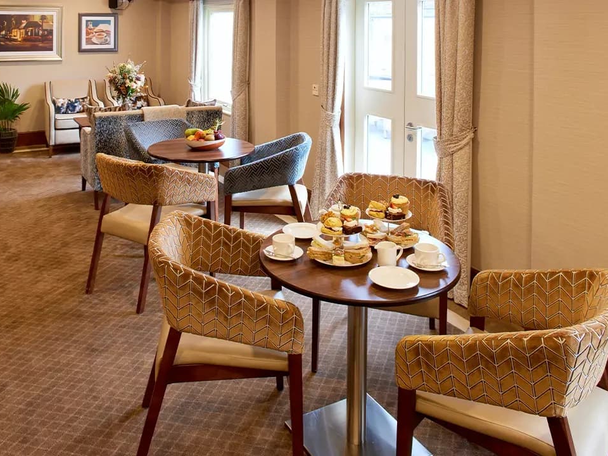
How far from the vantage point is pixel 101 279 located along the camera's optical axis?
4796mm

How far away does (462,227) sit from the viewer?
4.30m

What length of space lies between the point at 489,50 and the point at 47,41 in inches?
306

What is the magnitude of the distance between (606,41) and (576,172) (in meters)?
0.63

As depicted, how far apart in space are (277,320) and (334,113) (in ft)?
11.9

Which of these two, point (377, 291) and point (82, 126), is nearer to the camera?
point (377, 291)

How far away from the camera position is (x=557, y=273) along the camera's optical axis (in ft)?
8.26

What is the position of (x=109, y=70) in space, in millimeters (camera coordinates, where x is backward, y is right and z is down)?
(-9999, -2887, -2335)

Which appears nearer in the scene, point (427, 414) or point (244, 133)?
point (427, 414)

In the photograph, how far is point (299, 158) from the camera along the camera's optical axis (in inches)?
192

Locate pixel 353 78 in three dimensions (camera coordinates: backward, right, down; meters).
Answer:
(-5.83, 0.41, -1.27)

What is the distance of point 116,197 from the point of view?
13.3ft

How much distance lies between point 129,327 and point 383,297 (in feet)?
7.11

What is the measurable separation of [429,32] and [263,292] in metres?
2.64

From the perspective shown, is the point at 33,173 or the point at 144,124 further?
the point at 33,173

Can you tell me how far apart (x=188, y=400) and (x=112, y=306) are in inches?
54.0

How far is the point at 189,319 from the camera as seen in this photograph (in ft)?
8.12

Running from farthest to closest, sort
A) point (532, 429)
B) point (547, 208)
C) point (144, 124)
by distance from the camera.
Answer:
point (144, 124) > point (547, 208) > point (532, 429)

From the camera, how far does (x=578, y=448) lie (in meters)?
2.07

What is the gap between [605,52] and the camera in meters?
3.19

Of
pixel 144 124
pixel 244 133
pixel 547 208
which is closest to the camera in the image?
pixel 547 208

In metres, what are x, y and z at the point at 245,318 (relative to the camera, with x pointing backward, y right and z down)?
(-2.42, -0.21, 0.32)

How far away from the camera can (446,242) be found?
3352mm
